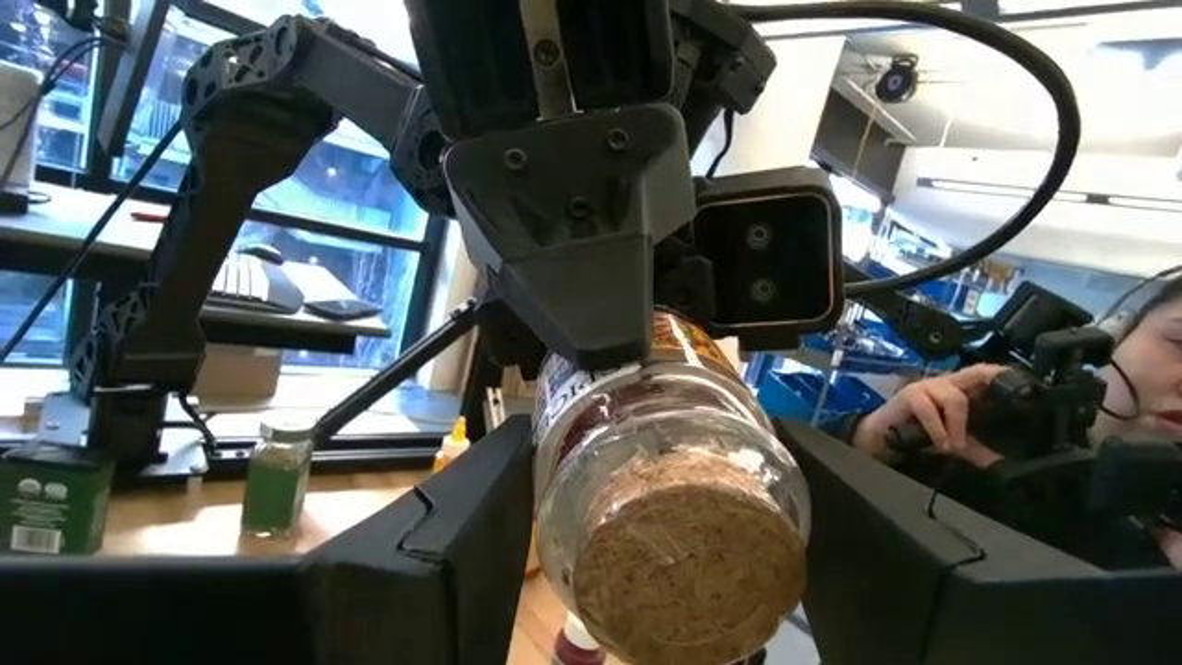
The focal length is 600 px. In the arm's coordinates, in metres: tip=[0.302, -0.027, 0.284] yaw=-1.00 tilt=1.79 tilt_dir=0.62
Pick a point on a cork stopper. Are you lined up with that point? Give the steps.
Cork stopper: at (687, 575)
Where the gripper would land, going straight down: (651, 442)
Offset right in the picture ~ 0.003 m
Offset up in the picture ~ -0.036 m
Picture right, in the arm's axes = (cos(yaw), sin(yaw)) = (cos(-1.00), sin(-1.00)) = (0.540, -0.841)
Picture up, in the arm's axes = (-sin(yaw), cos(yaw)) = (0.841, 0.540)
Move = offset right * picture right + offset up * picture up = 0.003 * (0.540, -0.841) + (-0.036) * (0.841, 0.540) = (-0.029, -0.022) m
Goal = tip + move = (0.302, -0.027) + (-0.029, -0.022) = (0.273, -0.049) m
Length of the move = sqrt((-0.029)**2 + (-0.022)**2) = 0.036 m
Lined up (within 0.02 m)? 0.036 >= 0.02, so no
